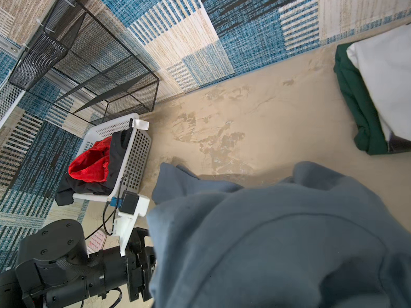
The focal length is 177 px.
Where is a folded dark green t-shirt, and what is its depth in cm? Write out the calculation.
Position in the image: (356, 103)
Edge pixels: (338, 45), (375, 154)
Span in the image = sqrt((375 - 338)**2 + (154 - 45)**2) = 115 px
Real span ~ 20.1 cm
Distance = focal length * real span / span in the image = 177 * 20.1 / 115 = 30.9 cm
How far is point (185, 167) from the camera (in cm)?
49.9
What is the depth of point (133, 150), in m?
0.533
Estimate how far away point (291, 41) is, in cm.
43.5
